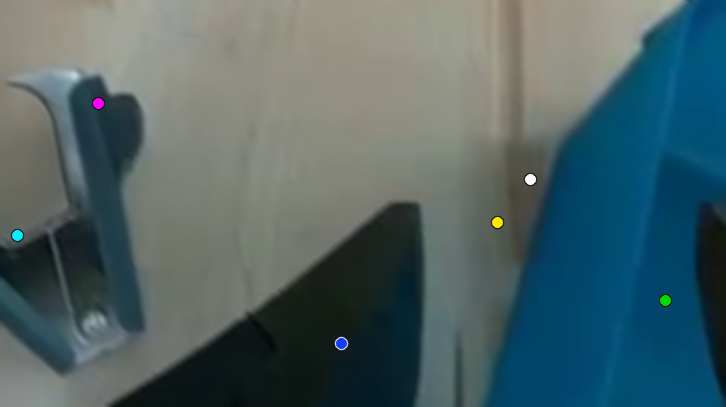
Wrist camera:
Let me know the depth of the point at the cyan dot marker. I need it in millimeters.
192 mm
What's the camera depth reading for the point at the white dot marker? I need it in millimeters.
225 mm
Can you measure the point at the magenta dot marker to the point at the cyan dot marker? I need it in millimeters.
34 mm
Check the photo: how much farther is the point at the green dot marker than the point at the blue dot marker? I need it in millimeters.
154 mm
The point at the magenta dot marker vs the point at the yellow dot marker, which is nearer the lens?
the point at the magenta dot marker
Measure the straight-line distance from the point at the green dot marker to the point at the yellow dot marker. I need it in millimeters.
50 mm
